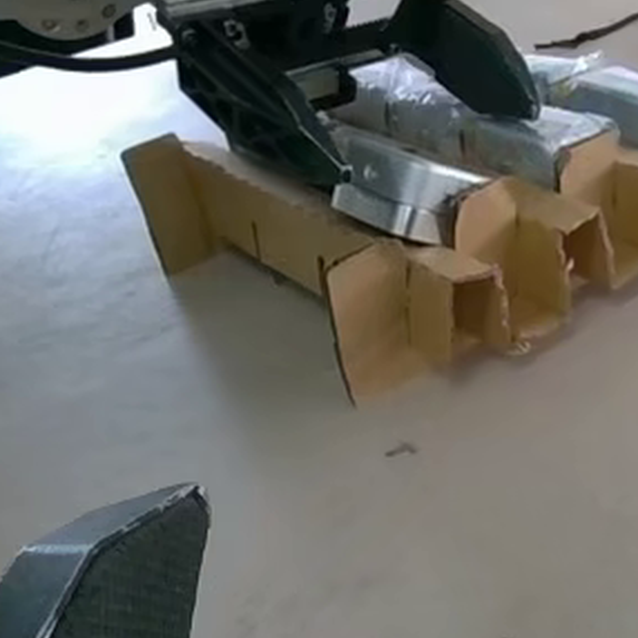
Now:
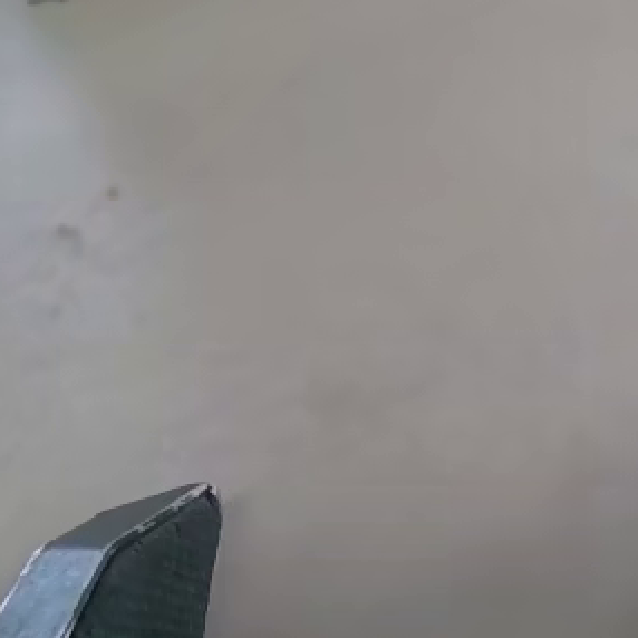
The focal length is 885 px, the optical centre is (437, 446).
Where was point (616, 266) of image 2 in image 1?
out of view
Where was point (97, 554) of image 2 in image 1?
on the gripper
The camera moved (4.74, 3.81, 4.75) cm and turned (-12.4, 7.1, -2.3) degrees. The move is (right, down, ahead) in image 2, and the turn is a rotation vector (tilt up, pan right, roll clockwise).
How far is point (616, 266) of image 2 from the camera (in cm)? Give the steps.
Match in image 1: out of view, so can't triangulate
Depth ≈ 13.3 cm
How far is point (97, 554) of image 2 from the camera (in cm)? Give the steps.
Match in image 1: it moves with the camera, so can't triangulate
Depth ≈ 7.3 cm
